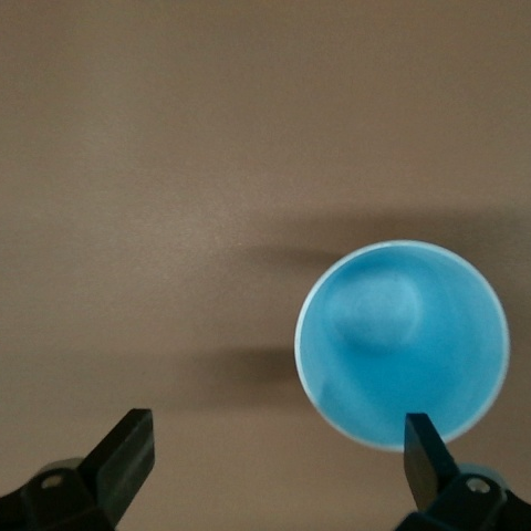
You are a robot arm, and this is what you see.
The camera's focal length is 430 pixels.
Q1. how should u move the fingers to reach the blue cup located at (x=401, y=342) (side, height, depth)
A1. right by 6.2 cm, up by 1.7 cm, forward by 7.1 cm

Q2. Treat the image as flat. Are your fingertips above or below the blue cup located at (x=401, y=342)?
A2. below

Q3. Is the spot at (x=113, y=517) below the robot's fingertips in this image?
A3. yes

